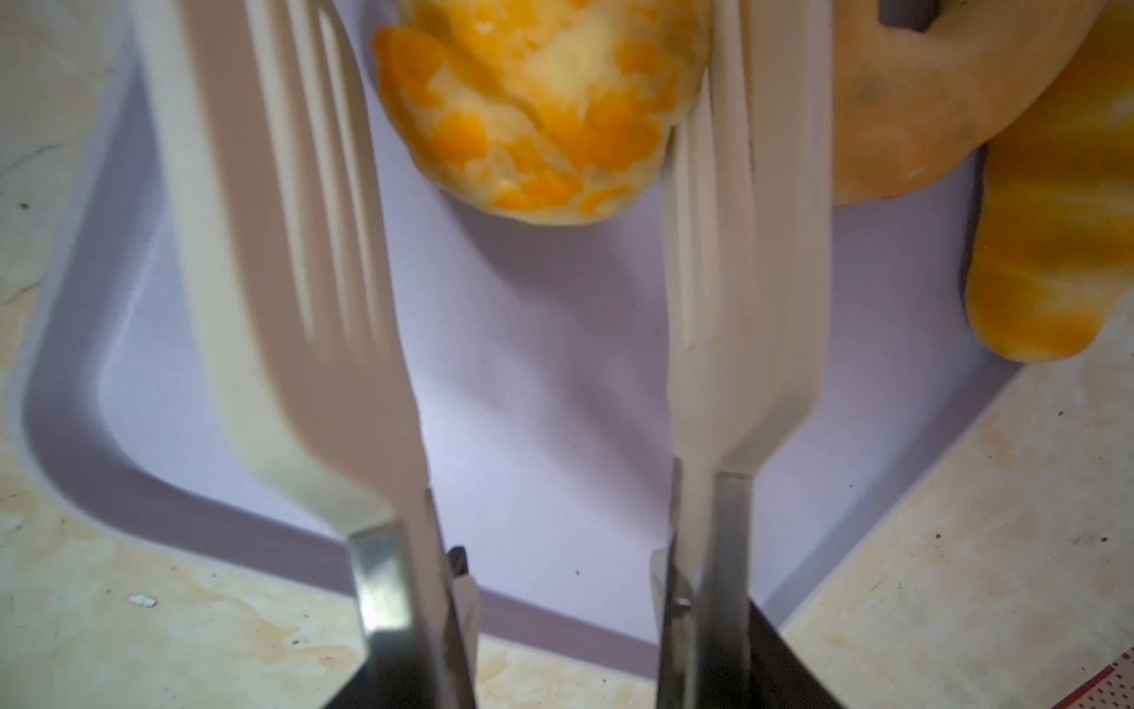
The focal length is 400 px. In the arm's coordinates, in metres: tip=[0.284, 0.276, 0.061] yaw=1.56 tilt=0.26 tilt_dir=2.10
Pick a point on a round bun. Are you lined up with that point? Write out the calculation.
Round bun: at (537, 97)
Where the gripper would land: (540, 455)
Error right in the picture ≈ -0.005 m
Error up in the picture ≈ 0.093 m
Picture right, in the arm's axes = (cos(yaw), sin(yaw)) = (cos(1.56), sin(1.56)) = (0.011, 1.000)
Picture up, in the arm's axes = (-sin(yaw), cos(yaw)) = (-1.000, 0.011)
Move = error right · picture right + error up · picture up = -0.005 · (0.011, 1.000) + 0.093 · (-1.000, 0.011) = (-0.093, -0.004) m
Goal = tip + move = (0.284, 0.276) + (-0.093, -0.004) = (0.191, 0.272) m
Length of the move = √((-0.093)² + (-0.004)²) = 0.093 m
Lined up (within 0.02 m)? 0.093 ≥ 0.02, so no
